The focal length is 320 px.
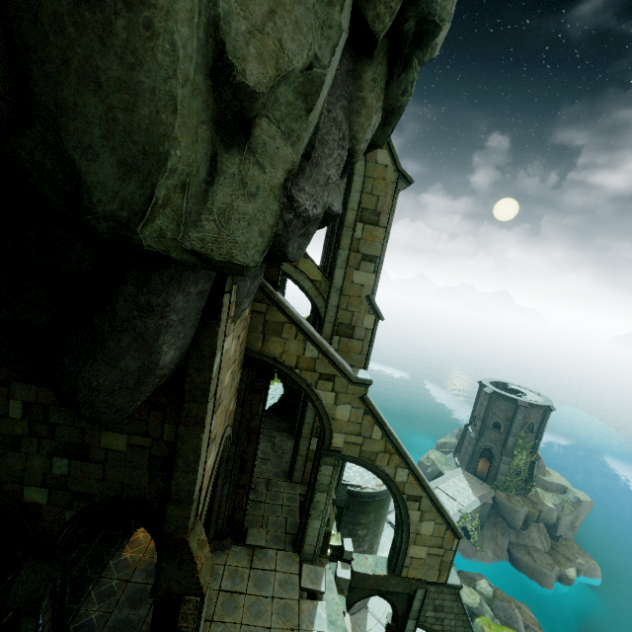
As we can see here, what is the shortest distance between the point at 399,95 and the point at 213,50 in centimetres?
559

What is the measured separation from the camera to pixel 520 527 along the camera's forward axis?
31.7 m

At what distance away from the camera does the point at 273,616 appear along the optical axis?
32.8 feet

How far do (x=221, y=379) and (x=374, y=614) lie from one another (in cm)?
2018

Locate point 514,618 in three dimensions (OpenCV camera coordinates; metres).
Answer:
(14.72, 22.39, 23.38)

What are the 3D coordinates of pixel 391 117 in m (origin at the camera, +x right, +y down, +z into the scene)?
(1.98, -5.20, 8.27)

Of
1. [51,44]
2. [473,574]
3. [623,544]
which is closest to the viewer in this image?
[51,44]

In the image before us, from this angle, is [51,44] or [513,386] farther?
[513,386]

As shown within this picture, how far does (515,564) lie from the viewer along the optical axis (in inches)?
1181

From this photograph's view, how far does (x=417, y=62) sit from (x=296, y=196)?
4734 mm

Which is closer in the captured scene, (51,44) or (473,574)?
(51,44)

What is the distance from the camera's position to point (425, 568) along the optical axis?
1262cm

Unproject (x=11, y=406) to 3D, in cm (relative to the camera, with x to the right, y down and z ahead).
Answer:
(-648, 192, 672)

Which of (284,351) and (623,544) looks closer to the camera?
(284,351)

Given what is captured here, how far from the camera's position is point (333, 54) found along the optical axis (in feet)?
16.3

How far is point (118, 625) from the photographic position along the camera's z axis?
9031 millimetres

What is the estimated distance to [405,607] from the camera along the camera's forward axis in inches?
513

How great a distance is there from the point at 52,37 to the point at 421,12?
6823 millimetres

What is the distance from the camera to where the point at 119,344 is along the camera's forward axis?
5.58 metres

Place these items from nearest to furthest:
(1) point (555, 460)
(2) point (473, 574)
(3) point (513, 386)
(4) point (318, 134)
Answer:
1. (4) point (318, 134)
2. (2) point (473, 574)
3. (3) point (513, 386)
4. (1) point (555, 460)

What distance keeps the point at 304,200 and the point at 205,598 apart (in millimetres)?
9756

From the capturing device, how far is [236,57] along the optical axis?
4.08 m

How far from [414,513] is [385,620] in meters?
11.8
